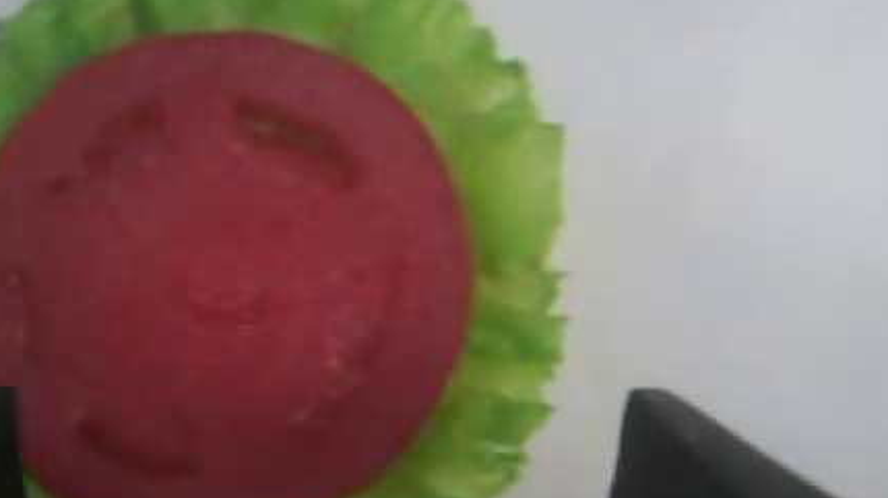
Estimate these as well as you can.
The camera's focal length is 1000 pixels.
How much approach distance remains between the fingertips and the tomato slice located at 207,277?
4.0 cm.

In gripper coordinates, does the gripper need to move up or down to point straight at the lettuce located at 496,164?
Up.

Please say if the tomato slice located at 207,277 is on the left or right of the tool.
Left.

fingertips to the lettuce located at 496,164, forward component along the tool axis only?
5.3 cm.

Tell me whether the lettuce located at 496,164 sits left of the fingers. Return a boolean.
False

